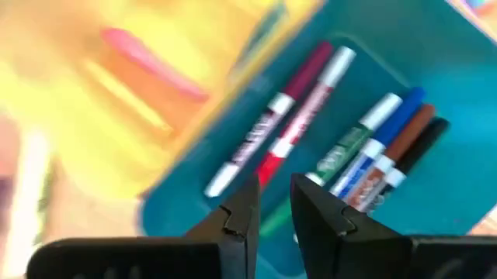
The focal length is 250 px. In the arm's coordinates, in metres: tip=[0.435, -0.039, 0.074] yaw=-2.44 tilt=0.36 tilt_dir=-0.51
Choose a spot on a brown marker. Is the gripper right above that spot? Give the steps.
Brown marker: at (402, 151)
Going straight down, the gripper lands at: (277, 164)
Offset right in the picture ≈ 0.085 m
Offset up in the picture ≈ 0.011 m
Picture right, in the arm's axes = (cos(yaw), sin(yaw)) = (cos(-2.44), sin(-2.44)) = (-0.764, -0.645)
Picture up, in the arm's axes = (-sin(yaw), cos(yaw)) = (0.645, -0.764)
Move = offset right · picture right + offset up · picture up = 0.085 · (-0.764, -0.645) + 0.011 · (0.645, -0.764) = (-0.058, -0.063) m
New position = tip + move = (0.435, -0.039) + (-0.058, -0.063) = (0.377, -0.102) m
Distance to move = √((-0.058)² + (-0.063)²) = 0.086 m
Lined up (within 0.02 m)? 0.086 ≥ 0.02, so no
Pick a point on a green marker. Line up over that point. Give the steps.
Green marker: at (351, 139)
Going straight down, the gripper lands at: (277, 164)
Offset right in the picture ≈ 0.052 m
Offset up in the picture ≈ 0.018 m
Picture right, in the arm's axes = (cos(yaw), sin(yaw)) = (cos(-2.44), sin(-2.44)) = (-0.764, -0.645)
Picture up, in the arm's axes = (-sin(yaw), cos(yaw)) = (0.645, -0.764)
Move = offset right · picture right + offset up · picture up = 0.052 · (-0.764, -0.645) + 0.018 · (0.645, -0.764) = (-0.028, -0.047) m
New position = tip + move = (0.435, -0.039) + (-0.028, -0.047) = (0.407, -0.086) m
Distance to move = √((-0.028)² + (-0.047)²) = 0.055 m
Lined up already (within 0.02 m)? 0.055 ≥ 0.02, so no
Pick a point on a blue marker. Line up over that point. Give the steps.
Blue marker: at (392, 133)
Going straight down, the gripper lands at: (277, 164)
Offset right in the picture ≈ 0.078 m
Offset up in the picture ≈ 0.023 m
Picture right, in the arm's axes = (cos(yaw), sin(yaw)) = (cos(-2.44), sin(-2.44)) = (-0.764, -0.645)
Picture up, in the arm's axes = (-sin(yaw), cos(yaw)) = (0.645, -0.764)
Move = offset right · picture right + offset up · picture up = 0.078 · (-0.764, -0.645) + 0.023 · (0.645, -0.764) = (-0.045, -0.068) m
New position = tip + move = (0.435, -0.039) + (-0.045, -0.068) = (0.390, -0.107) m
Distance to move = √((-0.045)² + (-0.068)²) = 0.082 m
Lined up already (within 0.02 m)? 0.082 ≥ 0.02, so no
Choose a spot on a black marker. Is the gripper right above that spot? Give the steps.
Black marker: at (422, 146)
Going straight down, the gripper lands at: (277, 164)
Offset right in the picture ≈ 0.098 m
Offset up in the picture ≈ 0.014 m
Picture right, in the arm's axes = (cos(yaw), sin(yaw)) = (cos(-2.44), sin(-2.44)) = (-0.764, -0.645)
Picture up, in the arm's axes = (-sin(yaw), cos(yaw)) = (0.645, -0.764)
Move = offset right · picture right + offset up · picture up = 0.098 · (-0.764, -0.645) + 0.014 · (0.645, -0.764) = (-0.066, -0.074) m
New position = tip + move = (0.435, -0.039) + (-0.066, -0.074) = (0.369, -0.113) m
Distance to move = √((-0.066)² + (-0.074)²) = 0.099 m
Lined up (within 0.02 m)? 0.099 ≥ 0.02, so no
